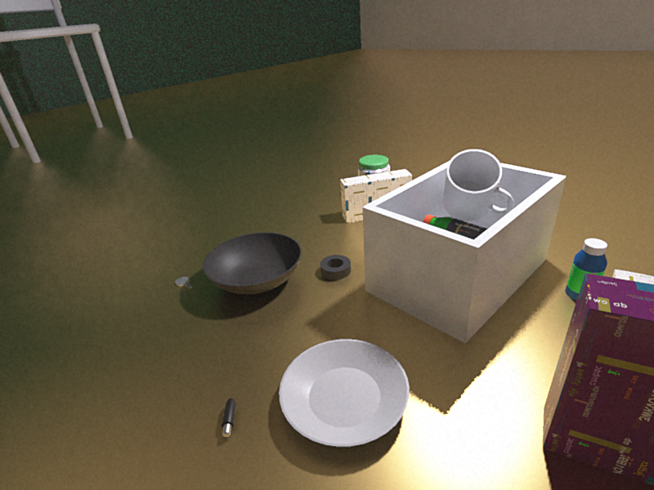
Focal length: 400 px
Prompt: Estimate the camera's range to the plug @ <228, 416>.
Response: about 51.1 centimetres

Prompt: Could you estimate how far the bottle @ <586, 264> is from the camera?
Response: about 63.4 centimetres

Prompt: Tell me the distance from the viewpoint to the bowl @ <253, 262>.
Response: about 83.5 centimetres

